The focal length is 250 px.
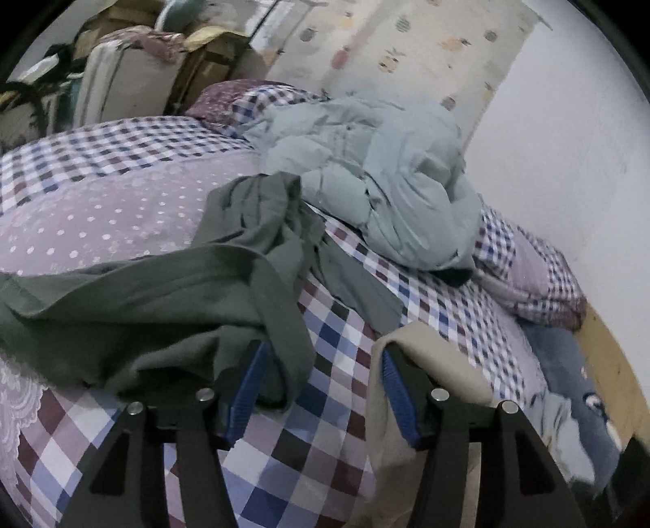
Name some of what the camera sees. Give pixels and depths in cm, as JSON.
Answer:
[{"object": "green garment", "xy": [163, 293], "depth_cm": 10.1}]

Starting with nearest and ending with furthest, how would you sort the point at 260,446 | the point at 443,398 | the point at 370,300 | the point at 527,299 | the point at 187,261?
the point at 443,398, the point at 187,261, the point at 260,446, the point at 370,300, the point at 527,299

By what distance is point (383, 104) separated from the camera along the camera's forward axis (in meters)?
0.570

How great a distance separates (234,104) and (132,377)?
79.0cm

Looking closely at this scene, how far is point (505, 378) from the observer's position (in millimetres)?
412

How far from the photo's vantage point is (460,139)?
483 mm

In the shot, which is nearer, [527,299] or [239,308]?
[239,308]

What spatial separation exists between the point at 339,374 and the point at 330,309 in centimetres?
8.9

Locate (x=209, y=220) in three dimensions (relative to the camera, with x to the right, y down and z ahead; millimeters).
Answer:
(-129, -72, 265)

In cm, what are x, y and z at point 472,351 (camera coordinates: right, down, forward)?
(29.1, 13.3, 40.0)

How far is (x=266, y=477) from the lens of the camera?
0.118 metres

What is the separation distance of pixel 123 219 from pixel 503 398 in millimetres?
665

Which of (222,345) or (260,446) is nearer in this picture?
(222,345)

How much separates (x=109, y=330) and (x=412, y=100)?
1.307 meters

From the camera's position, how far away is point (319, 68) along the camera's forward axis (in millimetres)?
905

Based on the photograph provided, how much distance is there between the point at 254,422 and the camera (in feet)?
0.469

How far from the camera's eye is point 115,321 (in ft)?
0.295

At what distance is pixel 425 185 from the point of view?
1.336 feet
